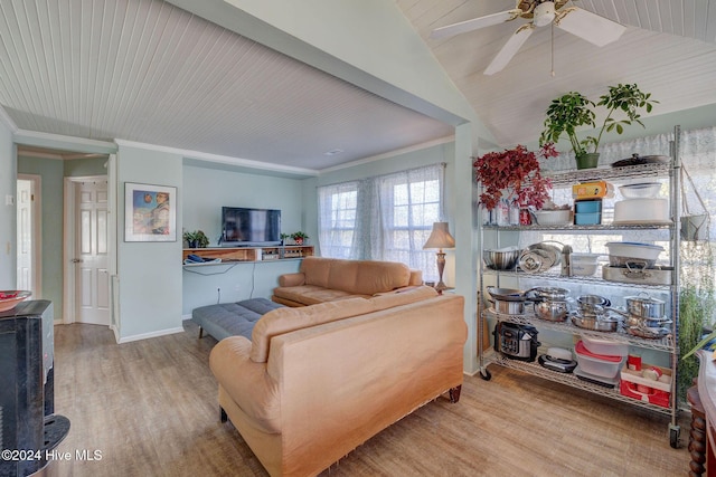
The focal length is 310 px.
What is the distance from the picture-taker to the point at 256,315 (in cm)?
341

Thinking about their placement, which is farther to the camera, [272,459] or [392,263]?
[392,263]

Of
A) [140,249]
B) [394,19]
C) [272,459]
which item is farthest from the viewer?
[140,249]

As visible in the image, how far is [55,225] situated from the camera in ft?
14.5

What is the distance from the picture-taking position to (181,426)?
208 cm

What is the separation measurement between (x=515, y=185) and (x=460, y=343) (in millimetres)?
1331

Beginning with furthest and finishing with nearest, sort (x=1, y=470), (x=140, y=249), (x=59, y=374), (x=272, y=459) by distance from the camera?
1. (x=140, y=249)
2. (x=59, y=374)
3. (x=272, y=459)
4. (x=1, y=470)

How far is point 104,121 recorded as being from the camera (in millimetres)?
3164

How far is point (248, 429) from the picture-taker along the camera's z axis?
1.71 m

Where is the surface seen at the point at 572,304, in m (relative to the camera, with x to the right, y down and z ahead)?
(1.86, 0.57, 2.69)

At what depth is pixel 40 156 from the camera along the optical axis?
4301 mm

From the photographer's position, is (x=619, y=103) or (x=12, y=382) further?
(x=619, y=103)

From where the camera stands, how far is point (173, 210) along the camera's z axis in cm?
410

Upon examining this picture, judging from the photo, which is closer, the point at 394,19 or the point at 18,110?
the point at 394,19

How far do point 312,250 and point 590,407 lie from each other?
4.49 meters

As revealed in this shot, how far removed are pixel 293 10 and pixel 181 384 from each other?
290cm

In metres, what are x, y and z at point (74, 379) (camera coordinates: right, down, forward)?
(-2.53, 1.26, 2.76)

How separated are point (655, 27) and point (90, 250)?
6.45 metres

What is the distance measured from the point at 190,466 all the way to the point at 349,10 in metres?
2.78

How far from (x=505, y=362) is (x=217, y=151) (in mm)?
4295

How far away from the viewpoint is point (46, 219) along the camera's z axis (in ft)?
14.3

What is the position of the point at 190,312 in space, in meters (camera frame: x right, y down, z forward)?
(-2.57, 1.13, 4.77)

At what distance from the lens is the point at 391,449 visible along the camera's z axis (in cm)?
185
